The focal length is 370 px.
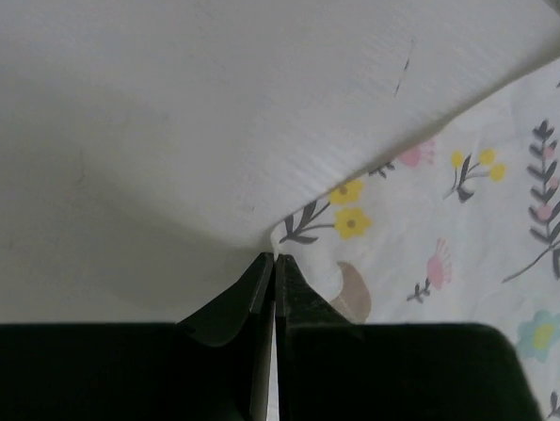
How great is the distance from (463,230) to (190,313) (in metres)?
0.123

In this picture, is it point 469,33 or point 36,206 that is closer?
point 36,206

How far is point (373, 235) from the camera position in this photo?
0.508ft

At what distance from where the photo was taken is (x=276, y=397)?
15.4 centimetres

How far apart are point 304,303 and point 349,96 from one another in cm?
9.2

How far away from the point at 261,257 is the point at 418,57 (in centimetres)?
10.4

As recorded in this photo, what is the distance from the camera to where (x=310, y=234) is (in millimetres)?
150

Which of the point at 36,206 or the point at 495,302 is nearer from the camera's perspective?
the point at 36,206

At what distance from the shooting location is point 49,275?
0.440ft

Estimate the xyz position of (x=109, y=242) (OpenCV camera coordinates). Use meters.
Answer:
(-0.063, 0.012, 0.137)

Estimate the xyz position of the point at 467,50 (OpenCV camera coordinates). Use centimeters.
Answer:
(8.0, -6.8, 15.5)

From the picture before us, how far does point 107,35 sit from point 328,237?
0.110m

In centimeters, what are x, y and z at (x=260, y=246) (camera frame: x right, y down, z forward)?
(-0.8, 1.4, 14.6)

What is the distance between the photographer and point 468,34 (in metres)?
0.155

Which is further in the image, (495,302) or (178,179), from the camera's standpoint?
(495,302)

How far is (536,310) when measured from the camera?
0.175 meters

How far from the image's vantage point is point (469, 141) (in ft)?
0.523

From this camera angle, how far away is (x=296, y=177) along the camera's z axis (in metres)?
0.146

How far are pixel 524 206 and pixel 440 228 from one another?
0.046 metres

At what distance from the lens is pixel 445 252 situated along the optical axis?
16.2cm
